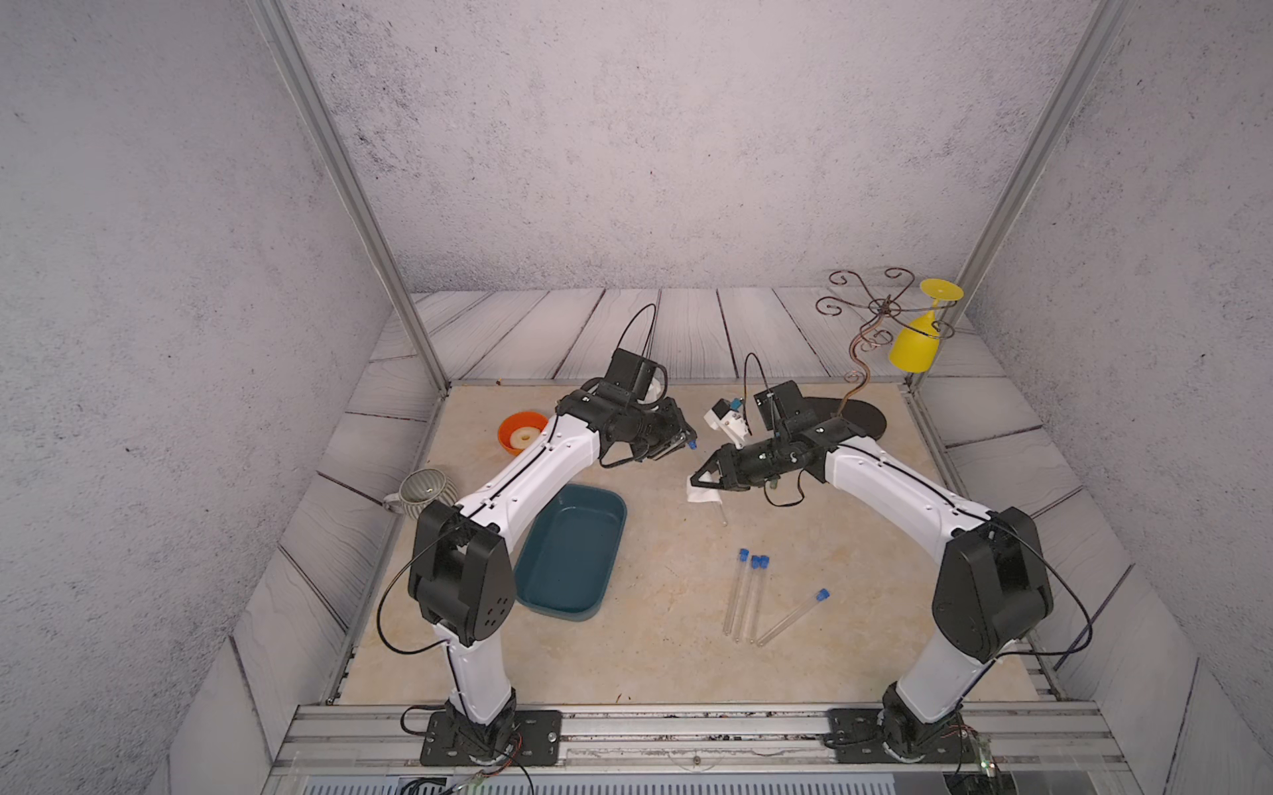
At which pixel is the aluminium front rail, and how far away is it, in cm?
(1011, 736), 75.8 cm
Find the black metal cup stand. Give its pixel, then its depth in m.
(882, 313), 0.920 m
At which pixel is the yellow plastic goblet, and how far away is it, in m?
(913, 348), 0.988 m
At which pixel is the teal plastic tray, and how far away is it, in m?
(567, 558), 0.940 m
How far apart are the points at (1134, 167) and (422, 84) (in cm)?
105.6
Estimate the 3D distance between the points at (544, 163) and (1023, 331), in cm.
92.0
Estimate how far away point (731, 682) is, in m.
0.803
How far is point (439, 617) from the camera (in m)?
0.500
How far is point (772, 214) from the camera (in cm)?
95.9
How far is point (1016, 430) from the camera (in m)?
0.938
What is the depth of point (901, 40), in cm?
75.6
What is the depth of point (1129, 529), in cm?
71.5
